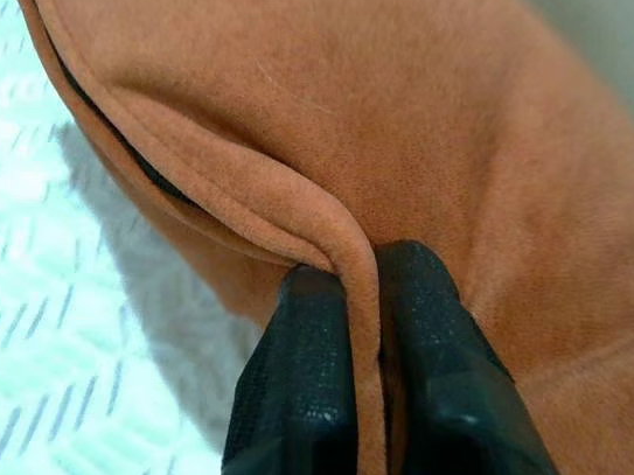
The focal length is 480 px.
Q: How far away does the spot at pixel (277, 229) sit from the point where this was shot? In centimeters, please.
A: 8.6 cm.
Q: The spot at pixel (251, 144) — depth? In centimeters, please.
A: 9.9 cm.
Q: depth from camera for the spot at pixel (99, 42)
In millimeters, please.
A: 119 mm.
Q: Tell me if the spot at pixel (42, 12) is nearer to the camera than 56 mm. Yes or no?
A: No.
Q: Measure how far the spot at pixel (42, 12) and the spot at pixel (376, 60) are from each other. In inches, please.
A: 3.8 in.
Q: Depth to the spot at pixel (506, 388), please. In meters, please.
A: 0.061 m.
